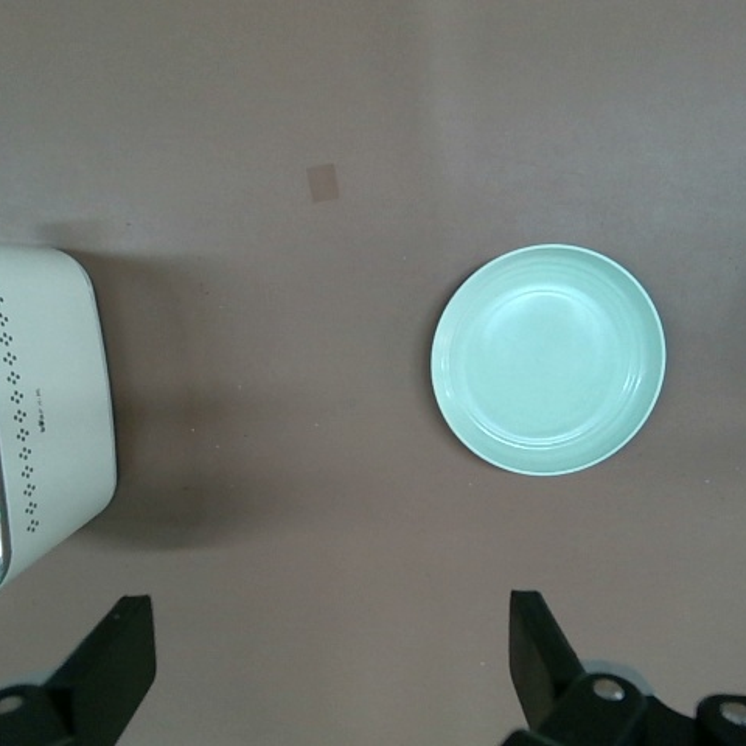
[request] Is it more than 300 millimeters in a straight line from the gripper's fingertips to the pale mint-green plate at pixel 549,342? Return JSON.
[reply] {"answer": true}
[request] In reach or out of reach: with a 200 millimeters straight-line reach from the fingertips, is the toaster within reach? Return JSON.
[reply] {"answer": false}
